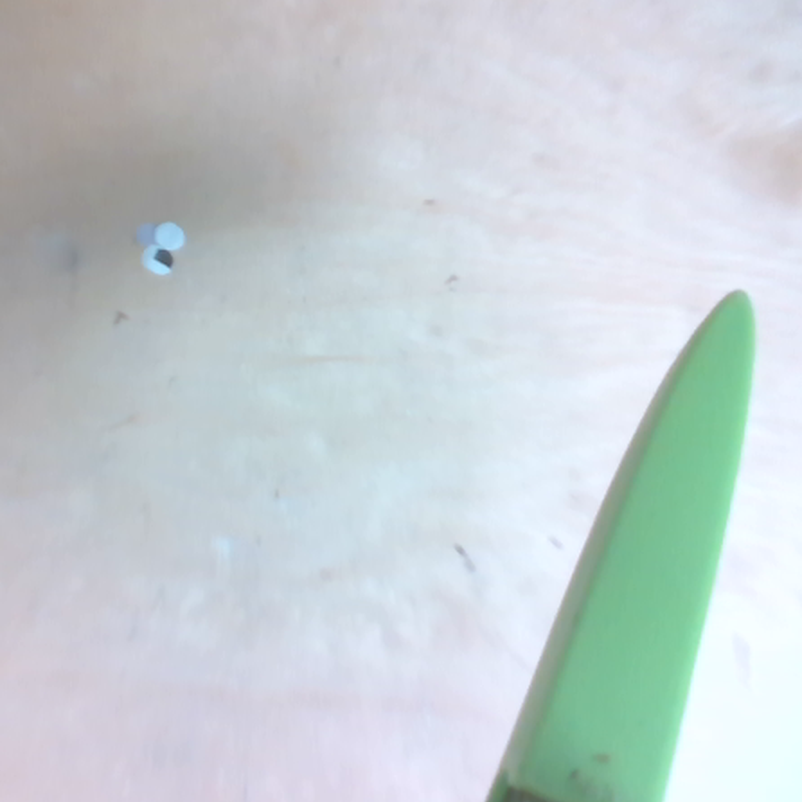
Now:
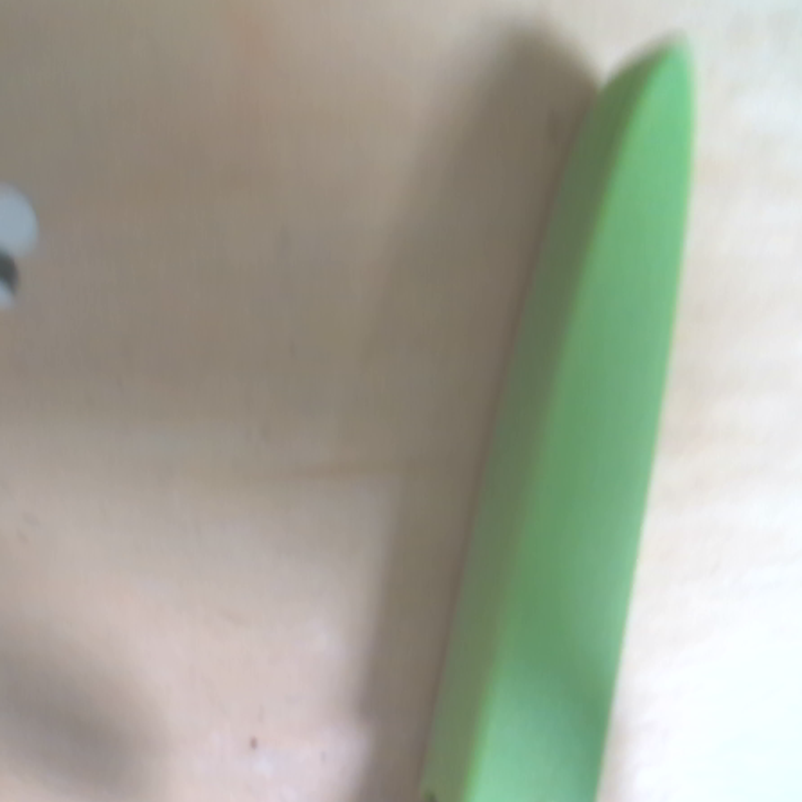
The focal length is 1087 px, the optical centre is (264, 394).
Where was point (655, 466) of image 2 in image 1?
[476, 364]
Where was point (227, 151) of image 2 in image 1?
[276, 206]
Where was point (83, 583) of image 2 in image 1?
[197, 412]
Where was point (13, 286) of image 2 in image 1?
[171, 266]
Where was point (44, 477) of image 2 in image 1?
[180, 359]
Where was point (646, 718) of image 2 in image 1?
[469, 487]
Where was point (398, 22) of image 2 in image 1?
[358, 149]
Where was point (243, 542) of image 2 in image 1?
[276, 395]
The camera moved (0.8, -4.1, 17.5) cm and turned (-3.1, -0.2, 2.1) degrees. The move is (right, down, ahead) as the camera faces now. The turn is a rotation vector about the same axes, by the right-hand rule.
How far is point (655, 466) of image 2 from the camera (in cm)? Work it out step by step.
In image 1: (476, 364)
Lens distortion: small
Without the rotation = (476, 364) rotated by (3.1, 0.2, -2.1) degrees = (478, 297)
Shift in x = 478 - 655 = -177 px
Pixels from centre = 478 - 264 = 214 px
Depth = (focal length · move right - pixels from centre · move ahead) / shift = (1087 · 0.8 - 214 · 17.5) / (-177) = (869.6 - 3745) / (-177) = -2875.4 / (-177) = 16.2 cm
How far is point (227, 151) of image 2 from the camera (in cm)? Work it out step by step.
In image 1: (276, 206)
Lens distortion: small
Without the rotation = (276, 206) rotated by (3.1, 0.2, -2.1) degrees = (272, 144)
Shift in x = 272 - 227 = 45 px
Pixels from centre = 272 - 264 = 8 px
Depth = (focal length · move right - pixels from centre · move ahead) / shift = (1087 · 0.8 - 8 · 17.5) / 45 = (869.6 - 140) / 45 = 729.6 / 45 = 16.2 cm
